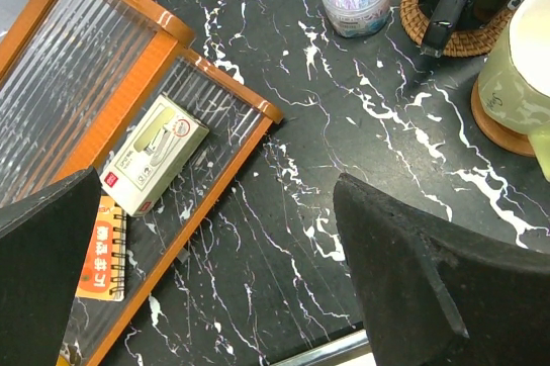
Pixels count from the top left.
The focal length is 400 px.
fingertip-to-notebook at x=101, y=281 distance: 0.313m.
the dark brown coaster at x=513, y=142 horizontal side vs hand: Right.
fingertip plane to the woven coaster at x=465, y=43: 0.194m.
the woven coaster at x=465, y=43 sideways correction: 0.213m to the right.
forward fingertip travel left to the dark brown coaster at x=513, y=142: 0.113m.
